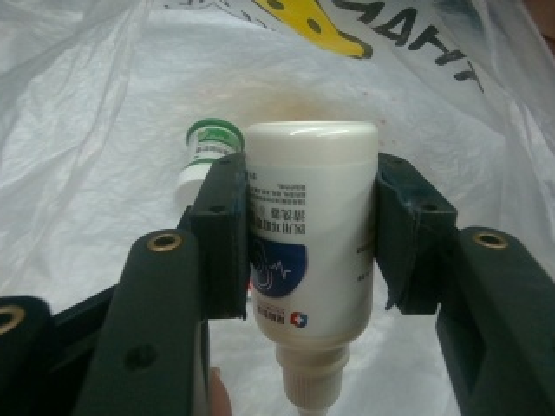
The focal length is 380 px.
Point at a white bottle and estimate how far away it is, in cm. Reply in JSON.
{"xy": [311, 158], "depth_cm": 8.6}
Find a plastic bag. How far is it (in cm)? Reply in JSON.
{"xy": [70, 87], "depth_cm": 29.3}
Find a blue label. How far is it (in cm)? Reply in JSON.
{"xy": [278, 259], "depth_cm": 9.3}
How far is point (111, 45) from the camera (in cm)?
33.6
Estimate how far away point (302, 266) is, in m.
0.09
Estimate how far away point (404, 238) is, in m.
0.08
